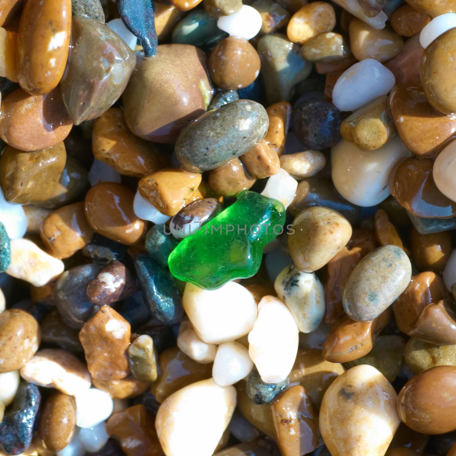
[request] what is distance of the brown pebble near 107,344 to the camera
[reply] 13.7 cm
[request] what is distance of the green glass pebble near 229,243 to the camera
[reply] 13.0 cm
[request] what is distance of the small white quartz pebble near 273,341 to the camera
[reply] 13.2 cm
